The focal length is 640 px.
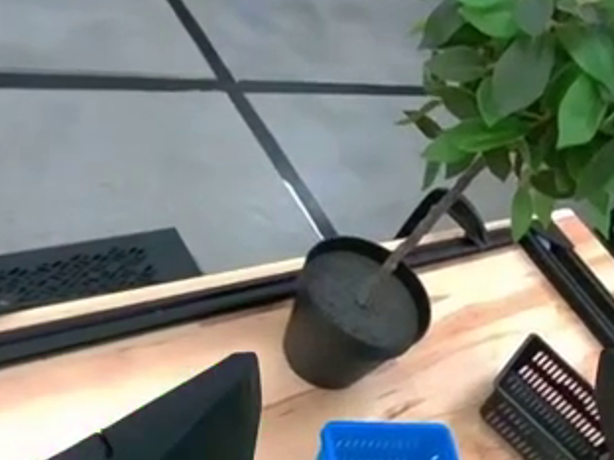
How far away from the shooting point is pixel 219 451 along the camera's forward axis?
0.276 ft

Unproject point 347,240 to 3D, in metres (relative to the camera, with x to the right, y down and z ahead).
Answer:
(0.037, 0.010, 0.570)

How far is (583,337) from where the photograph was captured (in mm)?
781

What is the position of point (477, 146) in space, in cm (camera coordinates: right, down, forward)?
(9.3, -4.5, 34.4)

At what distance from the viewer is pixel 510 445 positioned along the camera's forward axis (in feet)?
1.984

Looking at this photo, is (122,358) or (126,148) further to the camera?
(126,148)

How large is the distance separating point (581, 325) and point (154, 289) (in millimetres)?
547

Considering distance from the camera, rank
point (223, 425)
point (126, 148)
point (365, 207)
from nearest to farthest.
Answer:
point (223, 425) → point (126, 148) → point (365, 207)

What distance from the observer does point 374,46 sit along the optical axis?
319.0 cm

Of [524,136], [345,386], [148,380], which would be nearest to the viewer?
[524,136]

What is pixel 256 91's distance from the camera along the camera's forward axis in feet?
8.179

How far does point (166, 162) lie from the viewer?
2014 millimetres

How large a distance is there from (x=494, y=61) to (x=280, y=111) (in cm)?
216.8

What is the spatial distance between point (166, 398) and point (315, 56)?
290.9cm

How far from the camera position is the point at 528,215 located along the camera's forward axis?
393 mm

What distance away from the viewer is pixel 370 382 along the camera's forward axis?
593mm

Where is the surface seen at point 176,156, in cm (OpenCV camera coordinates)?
(-40.0, -22.5, 204.6)

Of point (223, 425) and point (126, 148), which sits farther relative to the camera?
point (126, 148)

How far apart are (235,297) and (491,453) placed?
28.6 cm

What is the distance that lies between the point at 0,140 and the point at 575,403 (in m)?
1.662

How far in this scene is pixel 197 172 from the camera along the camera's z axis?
6.678 feet

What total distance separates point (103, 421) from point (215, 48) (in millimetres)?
2285

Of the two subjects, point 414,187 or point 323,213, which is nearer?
point 323,213
